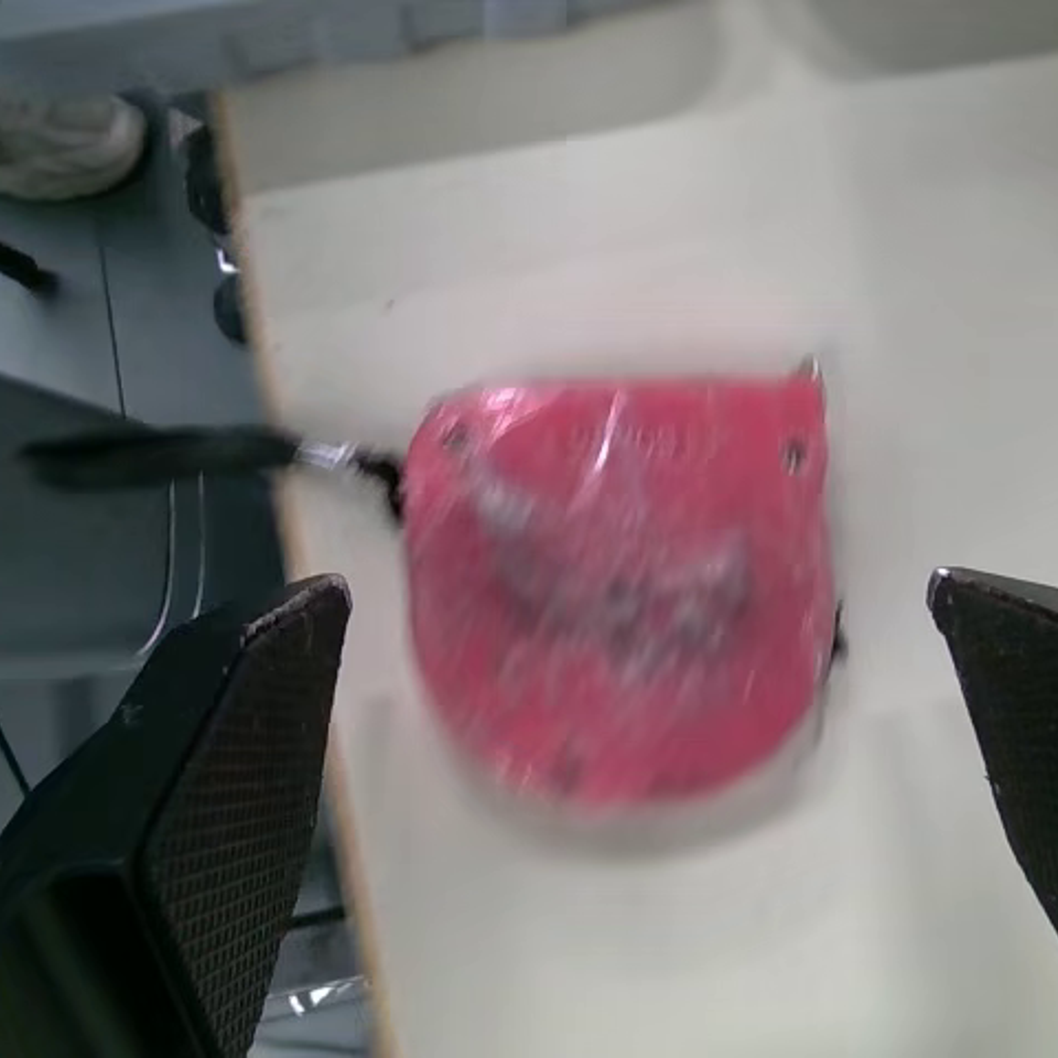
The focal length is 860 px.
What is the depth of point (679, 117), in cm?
13.6
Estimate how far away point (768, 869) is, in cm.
12.4
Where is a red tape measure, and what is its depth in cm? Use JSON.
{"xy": [622, 585], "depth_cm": 11.0}
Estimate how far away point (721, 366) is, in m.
0.133
